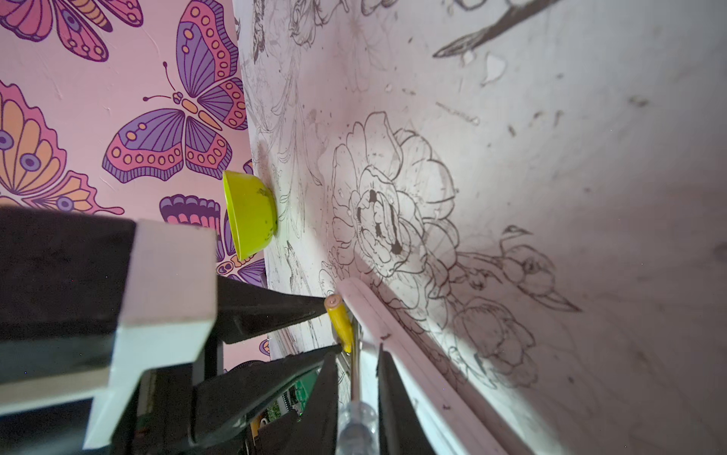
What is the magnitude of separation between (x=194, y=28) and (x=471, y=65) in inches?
19.27

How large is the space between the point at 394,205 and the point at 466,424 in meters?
0.085

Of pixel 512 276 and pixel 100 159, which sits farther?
pixel 100 159

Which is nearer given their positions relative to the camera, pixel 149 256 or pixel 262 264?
pixel 149 256

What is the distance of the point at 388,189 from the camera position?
12.3 centimetres

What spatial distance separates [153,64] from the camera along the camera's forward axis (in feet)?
1.265

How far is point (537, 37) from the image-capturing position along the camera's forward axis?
0.063 meters

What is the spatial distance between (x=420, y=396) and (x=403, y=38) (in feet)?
0.434

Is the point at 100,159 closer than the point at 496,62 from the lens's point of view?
No

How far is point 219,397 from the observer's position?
0.388ft

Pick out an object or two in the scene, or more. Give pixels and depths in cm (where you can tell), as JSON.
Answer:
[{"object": "clear-handled screwdriver", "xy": [356, 417]}, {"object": "yellow-green bowl", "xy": [249, 215], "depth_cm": 30.0}]

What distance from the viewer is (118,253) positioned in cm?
6.1

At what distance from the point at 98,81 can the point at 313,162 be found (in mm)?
395

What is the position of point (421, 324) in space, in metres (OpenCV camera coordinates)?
(0.030, 0.045, 0.119)

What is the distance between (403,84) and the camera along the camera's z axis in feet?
0.341

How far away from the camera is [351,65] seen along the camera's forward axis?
5.23 inches

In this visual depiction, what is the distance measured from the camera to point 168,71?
39.5cm

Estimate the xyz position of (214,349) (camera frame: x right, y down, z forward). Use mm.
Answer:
(-88, 75, 160)
